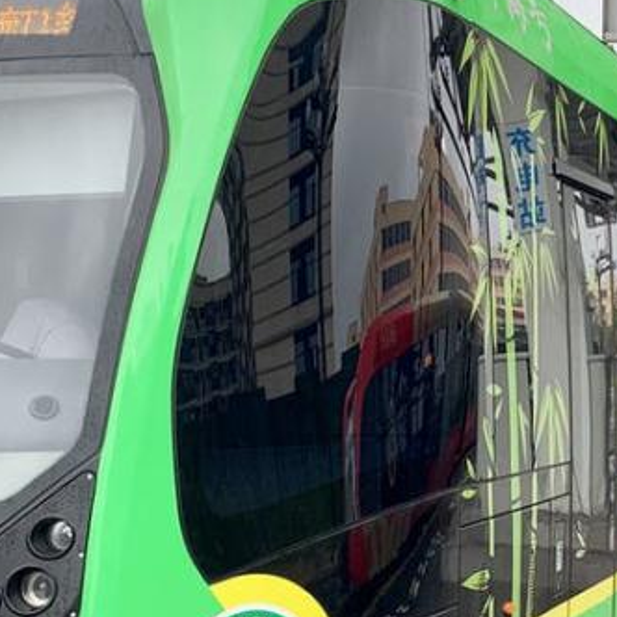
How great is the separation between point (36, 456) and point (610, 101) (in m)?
4.04

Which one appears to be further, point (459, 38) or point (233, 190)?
point (459, 38)

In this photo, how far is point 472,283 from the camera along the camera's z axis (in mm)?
5081

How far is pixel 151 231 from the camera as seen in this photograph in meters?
4.12

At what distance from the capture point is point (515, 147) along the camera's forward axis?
18.5 ft

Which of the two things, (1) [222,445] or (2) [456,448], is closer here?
(1) [222,445]

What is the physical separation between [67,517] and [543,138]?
2.87 m

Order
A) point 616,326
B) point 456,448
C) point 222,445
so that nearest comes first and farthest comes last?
point 222,445
point 456,448
point 616,326

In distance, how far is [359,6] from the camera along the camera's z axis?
4.69 m

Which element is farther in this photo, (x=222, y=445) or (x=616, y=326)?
(x=616, y=326)

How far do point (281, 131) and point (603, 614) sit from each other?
127 inches

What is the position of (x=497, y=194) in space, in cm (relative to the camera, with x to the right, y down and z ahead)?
(65, -40, 541)

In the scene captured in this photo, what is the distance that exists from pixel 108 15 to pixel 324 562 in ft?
5.36

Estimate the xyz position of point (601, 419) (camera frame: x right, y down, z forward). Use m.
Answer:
(1.26, 0.47, 6.62)

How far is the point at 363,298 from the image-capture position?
14.8ft

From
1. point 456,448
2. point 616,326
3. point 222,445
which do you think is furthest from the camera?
point 616,326

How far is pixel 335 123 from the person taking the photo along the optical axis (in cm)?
454

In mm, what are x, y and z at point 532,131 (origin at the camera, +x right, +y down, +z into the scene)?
(841, -667, 5858)

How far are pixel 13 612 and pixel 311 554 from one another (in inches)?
33.5

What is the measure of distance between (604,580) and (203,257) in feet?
10.8

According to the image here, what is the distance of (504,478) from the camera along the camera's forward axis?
5.30m

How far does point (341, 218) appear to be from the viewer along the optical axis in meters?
4.51

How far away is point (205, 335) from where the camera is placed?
4.12 metres
